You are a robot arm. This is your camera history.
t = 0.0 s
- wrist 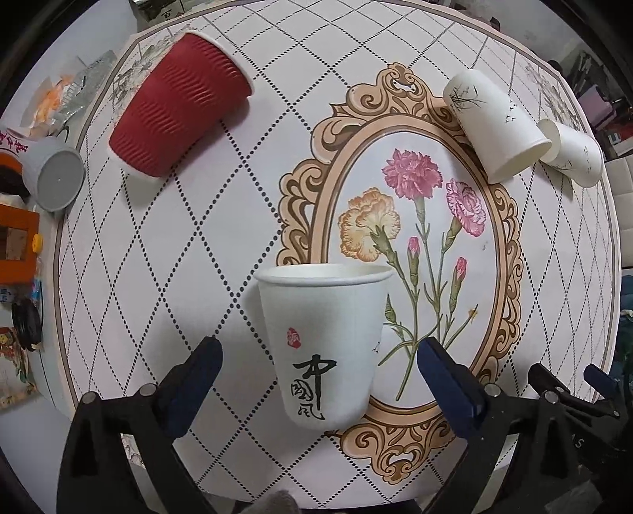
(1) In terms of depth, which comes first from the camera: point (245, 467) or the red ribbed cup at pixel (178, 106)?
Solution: The red ribbed cup at pixel (178, 106).
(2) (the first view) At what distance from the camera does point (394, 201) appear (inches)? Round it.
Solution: 7 inches.
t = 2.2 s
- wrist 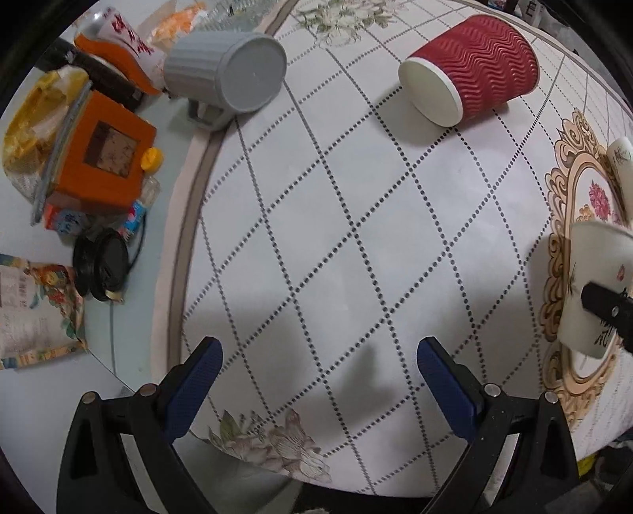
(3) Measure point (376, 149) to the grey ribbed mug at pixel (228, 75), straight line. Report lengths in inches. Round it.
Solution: 5 inches.
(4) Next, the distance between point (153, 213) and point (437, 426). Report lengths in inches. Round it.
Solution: 14 inches.
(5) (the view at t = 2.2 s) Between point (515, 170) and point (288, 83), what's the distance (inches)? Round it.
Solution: 9 inches.
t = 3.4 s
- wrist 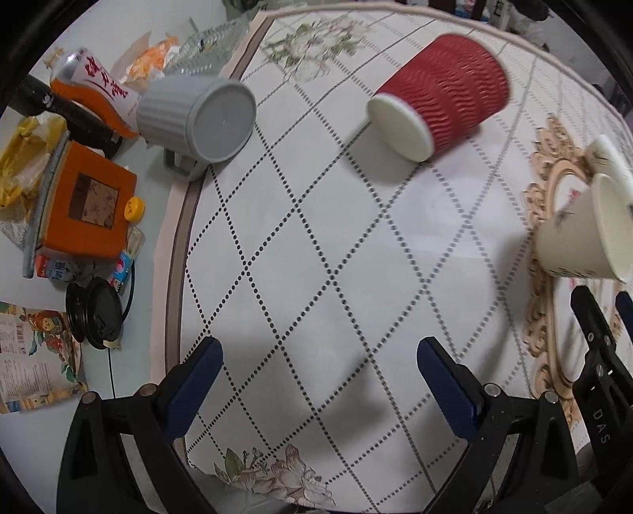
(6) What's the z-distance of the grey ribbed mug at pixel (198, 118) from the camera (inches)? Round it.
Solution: 6 inches.
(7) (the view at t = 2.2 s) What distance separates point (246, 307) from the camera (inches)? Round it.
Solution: 7 inches.
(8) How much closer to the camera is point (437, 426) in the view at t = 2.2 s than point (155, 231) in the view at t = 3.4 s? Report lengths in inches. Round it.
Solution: 3 inches.
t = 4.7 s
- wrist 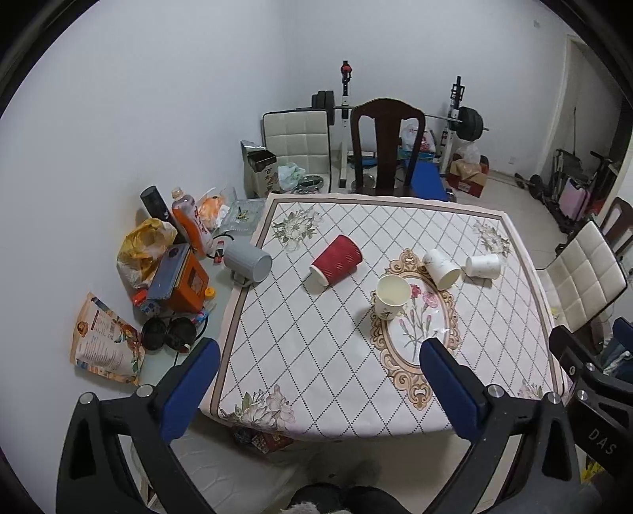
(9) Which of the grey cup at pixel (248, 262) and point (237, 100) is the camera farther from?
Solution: Point (237, 100).
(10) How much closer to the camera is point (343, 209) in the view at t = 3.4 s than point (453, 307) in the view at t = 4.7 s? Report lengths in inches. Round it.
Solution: 14 inches.
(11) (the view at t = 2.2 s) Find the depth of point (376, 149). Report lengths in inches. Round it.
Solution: 7 inches.
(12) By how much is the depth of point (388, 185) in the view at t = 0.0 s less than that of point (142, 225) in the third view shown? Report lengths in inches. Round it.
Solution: 2 inches.
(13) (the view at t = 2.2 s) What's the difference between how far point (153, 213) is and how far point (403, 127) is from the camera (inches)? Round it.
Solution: 2 inches.
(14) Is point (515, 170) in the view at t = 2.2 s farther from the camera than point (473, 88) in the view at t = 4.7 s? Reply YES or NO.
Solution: NO.
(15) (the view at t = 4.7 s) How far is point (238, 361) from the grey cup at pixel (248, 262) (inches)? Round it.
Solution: 9 inches.
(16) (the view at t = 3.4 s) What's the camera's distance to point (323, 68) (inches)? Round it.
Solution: 8 inches.
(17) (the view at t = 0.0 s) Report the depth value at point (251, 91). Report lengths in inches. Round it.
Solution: 6 inches.
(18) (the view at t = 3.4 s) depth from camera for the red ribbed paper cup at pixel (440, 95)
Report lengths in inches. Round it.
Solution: 5 inches.
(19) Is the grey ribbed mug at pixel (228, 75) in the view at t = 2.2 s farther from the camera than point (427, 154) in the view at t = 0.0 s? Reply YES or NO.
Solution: NO.
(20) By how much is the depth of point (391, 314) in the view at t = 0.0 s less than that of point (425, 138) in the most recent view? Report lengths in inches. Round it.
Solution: 65 inches.
